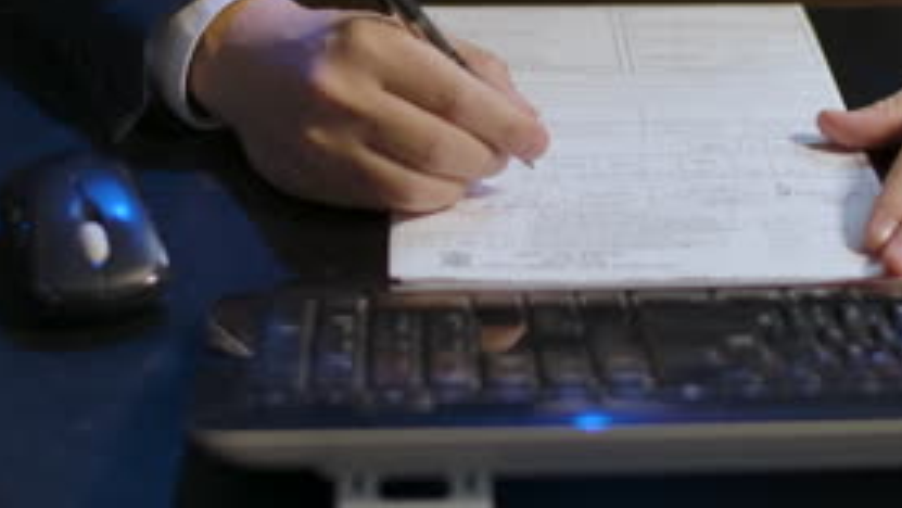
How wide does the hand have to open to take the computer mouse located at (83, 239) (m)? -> 0.060
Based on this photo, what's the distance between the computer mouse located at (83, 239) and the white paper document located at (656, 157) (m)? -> 0.256
